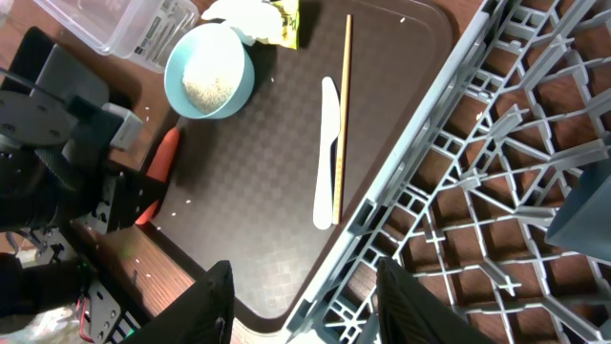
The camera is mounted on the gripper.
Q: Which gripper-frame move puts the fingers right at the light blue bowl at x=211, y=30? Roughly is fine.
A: Looks like 11 centimeters left, 7 centimeters up and 34 centimeters forward.
